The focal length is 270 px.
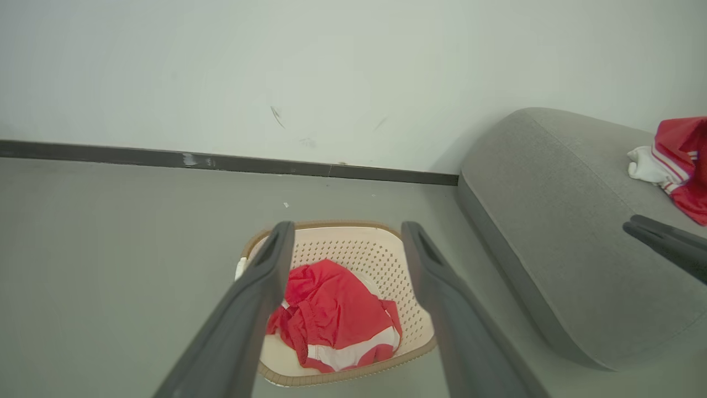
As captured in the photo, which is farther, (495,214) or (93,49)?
(495,214)

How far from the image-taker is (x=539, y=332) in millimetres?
586

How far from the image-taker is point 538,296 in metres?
0.541

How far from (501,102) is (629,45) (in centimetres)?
31.9

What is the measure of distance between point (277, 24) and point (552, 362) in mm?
850

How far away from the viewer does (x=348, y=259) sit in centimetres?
52.6

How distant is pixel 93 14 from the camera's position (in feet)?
1.320

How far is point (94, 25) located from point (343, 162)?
0.545m

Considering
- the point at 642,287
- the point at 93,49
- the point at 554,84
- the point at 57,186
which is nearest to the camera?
the point at 642,287

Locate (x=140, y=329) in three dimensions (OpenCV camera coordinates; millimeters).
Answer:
(-324, 207, 402)

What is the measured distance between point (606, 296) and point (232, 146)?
0.776 meters

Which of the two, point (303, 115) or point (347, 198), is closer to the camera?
point (303, 115)

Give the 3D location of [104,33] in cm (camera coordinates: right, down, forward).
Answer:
(-41.1, -26.6, 42.6)

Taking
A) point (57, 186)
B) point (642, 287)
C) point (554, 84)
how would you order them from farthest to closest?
point (554, 84)
point (57, 186)
point (642, 287)

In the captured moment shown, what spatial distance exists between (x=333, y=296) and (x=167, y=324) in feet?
0.863

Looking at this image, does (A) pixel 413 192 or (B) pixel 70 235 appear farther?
(A) pixel 413 192

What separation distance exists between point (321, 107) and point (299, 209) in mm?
241

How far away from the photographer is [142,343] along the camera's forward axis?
0.390 metres

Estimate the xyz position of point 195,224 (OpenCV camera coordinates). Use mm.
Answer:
(-320, 63, 552)

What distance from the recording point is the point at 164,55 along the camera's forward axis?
1.540 feet

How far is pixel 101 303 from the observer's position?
41.0 centimetres

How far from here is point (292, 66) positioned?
1.728 ft

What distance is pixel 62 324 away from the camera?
375mm
